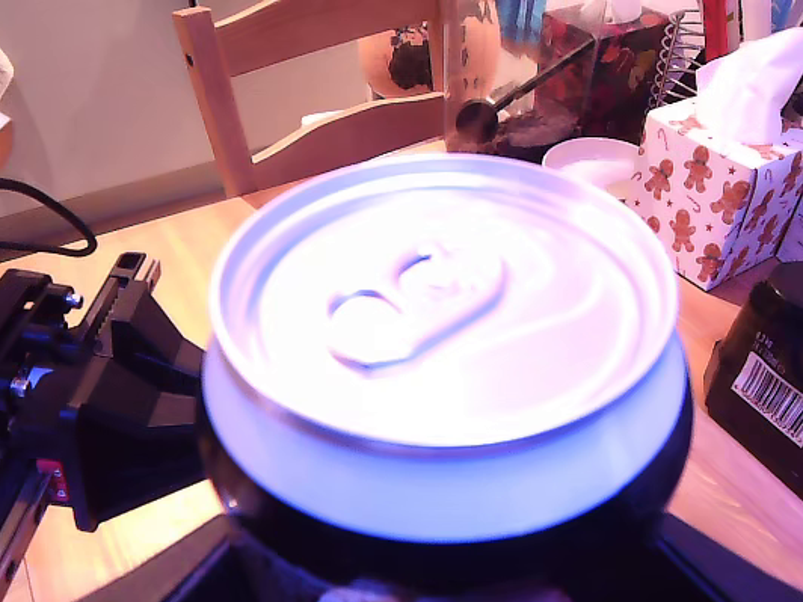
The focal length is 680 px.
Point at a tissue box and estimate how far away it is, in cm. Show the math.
Location: (719, 199)
Endpoints: (634, 175), (789, 219)
Apparent size = sqrt((789 - 634)**2 + (219 - 175)**2) = 161 px
True size ~ 13.9 cm
Depth = focal length * true size / apparent size = 680 * 13.9 / 161 = 58.7 cm
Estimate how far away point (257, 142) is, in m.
1.939
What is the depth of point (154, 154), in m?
1.921
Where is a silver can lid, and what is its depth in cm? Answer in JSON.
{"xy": [455, 301], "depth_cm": 8.8}
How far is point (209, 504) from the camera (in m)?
0.460
